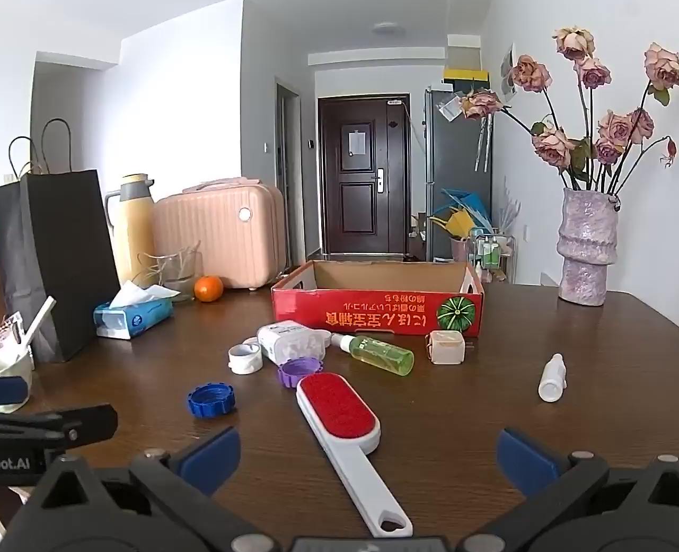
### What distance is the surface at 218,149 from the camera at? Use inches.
It's 119.4 inches away.

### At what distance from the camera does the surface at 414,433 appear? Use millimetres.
About 353 millimetres.

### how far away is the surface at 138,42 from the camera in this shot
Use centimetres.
It's 292.8 centimetres away.

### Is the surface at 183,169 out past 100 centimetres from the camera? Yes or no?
Yes

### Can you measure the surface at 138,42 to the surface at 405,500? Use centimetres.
Best guess: 413.8 centimetres.

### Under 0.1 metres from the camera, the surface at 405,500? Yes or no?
No

